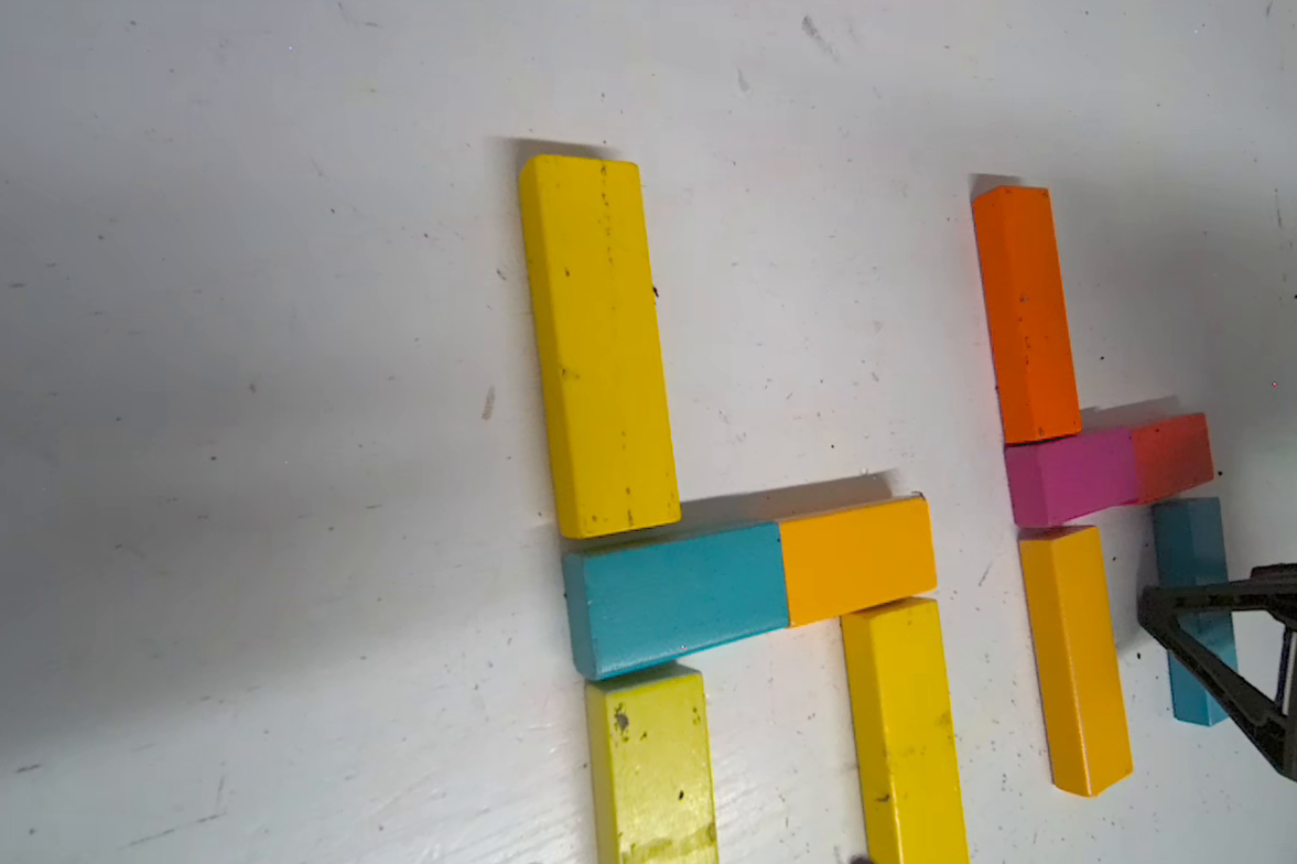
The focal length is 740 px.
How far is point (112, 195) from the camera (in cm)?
15.2
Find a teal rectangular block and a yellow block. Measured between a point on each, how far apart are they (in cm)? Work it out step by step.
Teal rectangular block: pixel (662, 601), depth ≈ 19.1 cm
Yellow block: pixel (581, 201), depth ≈ 18.8 cm
Offset across the image ≈ 9.8 cm
Depth offset = 19.1 - 18.8 = 0.3 cm
Distance = √(offset across the image² + depth offset²) = √(9.8² + 0.3²) = 9.8 cm
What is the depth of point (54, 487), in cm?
14.4
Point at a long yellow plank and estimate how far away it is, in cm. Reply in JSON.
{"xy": [655, 811], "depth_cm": 18.8}
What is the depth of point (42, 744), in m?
0.141
